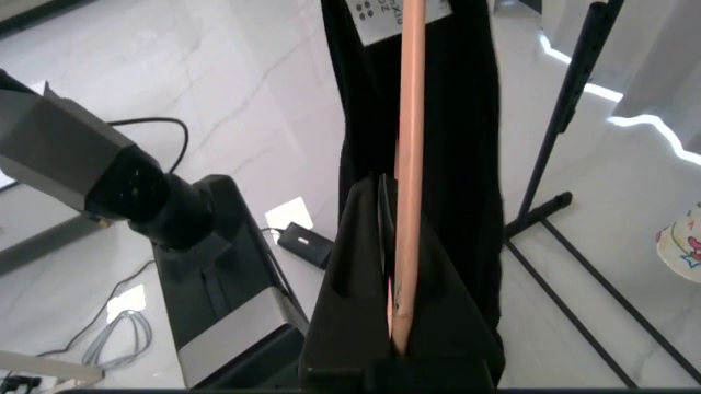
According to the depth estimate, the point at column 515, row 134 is 1.30 meters from the camera.
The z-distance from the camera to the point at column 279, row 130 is 1.57 meters.
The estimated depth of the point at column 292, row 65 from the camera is 1.77 meters.
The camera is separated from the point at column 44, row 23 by 2.72 meters.
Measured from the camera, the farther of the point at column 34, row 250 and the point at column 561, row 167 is the point at column 34, row 250.
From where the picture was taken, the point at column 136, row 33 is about 2.32 meters away.
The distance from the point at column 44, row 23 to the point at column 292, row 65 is 2.41 meters.
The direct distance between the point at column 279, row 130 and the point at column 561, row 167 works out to 1.11 meters.
